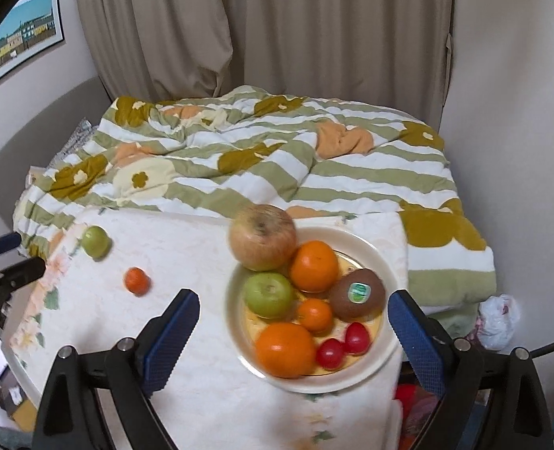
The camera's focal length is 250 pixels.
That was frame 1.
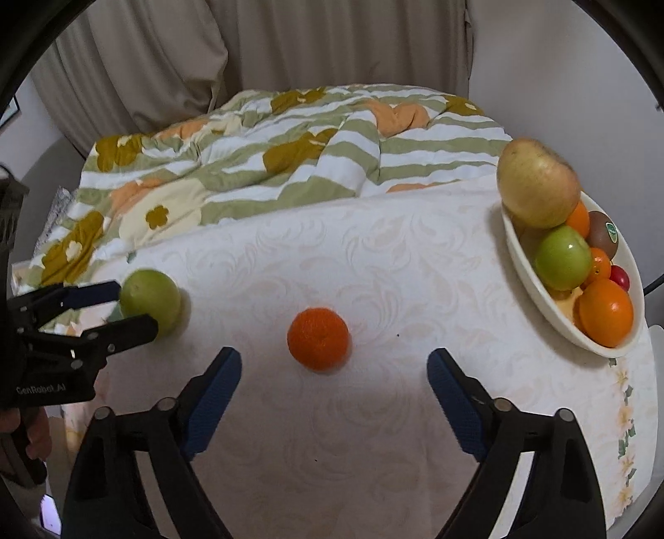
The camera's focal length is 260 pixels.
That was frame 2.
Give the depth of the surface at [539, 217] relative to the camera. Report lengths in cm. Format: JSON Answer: {"result_cm": 12.8}
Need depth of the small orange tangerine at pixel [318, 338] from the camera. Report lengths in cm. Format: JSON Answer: {"result_cm": 13.5}
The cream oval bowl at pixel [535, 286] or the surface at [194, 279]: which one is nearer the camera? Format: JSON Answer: {"result": "cream oval bowl at pixel [535, 286]"}
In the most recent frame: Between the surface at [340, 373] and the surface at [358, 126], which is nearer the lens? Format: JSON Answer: {"result": "surface at [340, 373]"}
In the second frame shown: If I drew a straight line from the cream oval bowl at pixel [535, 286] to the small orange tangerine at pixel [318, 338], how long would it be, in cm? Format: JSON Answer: {"result_cm": 14.4}
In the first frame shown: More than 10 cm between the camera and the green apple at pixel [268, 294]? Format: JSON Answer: {"result": true}
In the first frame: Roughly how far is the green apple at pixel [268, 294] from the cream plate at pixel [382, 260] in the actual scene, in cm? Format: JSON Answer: {"result_cm": 13.8}
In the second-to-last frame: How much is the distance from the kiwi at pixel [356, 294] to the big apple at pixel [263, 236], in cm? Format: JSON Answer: {"result_cm": 10.9}
